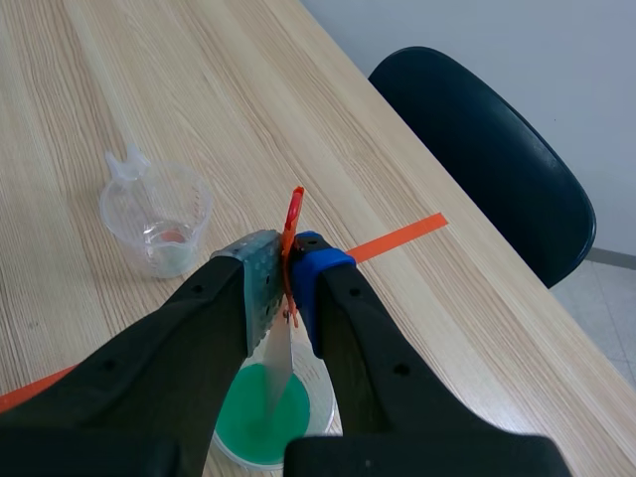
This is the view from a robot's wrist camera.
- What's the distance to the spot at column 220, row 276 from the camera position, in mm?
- approximately 94mm
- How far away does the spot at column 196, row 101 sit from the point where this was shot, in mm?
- approximately 540mm
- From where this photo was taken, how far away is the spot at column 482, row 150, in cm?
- approximately 57.1cm
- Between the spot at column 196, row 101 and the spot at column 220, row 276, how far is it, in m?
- approximately 0.512m
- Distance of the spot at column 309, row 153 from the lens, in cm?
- approximately 53.4cm
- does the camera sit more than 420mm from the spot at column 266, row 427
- no
